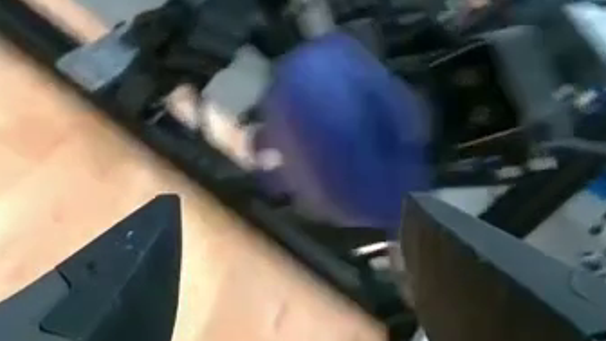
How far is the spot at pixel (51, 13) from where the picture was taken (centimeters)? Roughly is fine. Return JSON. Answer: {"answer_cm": 64}
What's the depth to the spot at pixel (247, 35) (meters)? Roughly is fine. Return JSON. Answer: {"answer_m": 0.54}
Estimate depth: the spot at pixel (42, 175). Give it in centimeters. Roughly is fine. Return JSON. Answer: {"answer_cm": 47}
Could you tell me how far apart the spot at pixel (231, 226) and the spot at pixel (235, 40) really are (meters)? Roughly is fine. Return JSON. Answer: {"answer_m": 0.19}
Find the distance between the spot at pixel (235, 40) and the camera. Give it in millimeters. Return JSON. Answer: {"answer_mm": 544}
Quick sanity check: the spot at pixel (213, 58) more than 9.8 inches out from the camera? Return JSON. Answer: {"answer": true}
